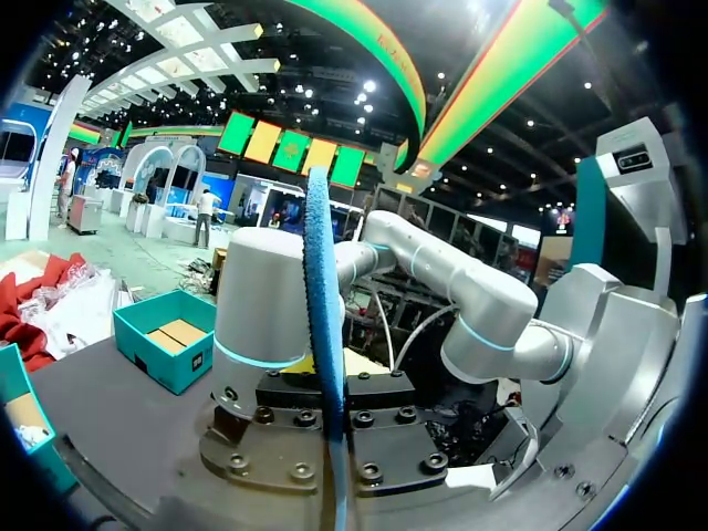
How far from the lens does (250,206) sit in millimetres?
6786

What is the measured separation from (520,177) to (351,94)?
5719 millimetres

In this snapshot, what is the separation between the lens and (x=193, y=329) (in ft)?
2.554

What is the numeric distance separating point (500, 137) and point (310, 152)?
18.686 ft

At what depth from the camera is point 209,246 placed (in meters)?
4.799

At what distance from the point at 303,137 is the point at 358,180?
2.297 meters

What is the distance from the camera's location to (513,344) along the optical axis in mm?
285

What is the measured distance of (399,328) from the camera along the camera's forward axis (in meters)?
2.396

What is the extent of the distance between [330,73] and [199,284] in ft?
18.172

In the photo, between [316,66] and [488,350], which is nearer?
[488,350]

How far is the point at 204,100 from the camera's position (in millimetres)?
5727

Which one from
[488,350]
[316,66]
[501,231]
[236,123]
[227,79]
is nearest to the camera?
[488,350]

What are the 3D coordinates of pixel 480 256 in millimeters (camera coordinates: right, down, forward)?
(1467, -76, 2217)

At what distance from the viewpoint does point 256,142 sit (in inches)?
250.55

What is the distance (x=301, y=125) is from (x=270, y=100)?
1.417 meters

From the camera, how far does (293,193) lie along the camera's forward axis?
6880mm

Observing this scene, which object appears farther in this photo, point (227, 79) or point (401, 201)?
point (227, 79)

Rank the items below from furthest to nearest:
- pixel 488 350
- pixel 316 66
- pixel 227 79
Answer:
pixel 227 79, pixel 316 66, pixel 488 350

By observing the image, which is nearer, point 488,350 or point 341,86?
point 488,350

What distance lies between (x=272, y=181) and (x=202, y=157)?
2383mm

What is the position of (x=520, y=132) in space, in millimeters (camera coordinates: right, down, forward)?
(4461, -3316, 3947)

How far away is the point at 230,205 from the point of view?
6.669 meters

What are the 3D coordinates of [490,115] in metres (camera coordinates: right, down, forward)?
(3.225, -3.251, 3.633)
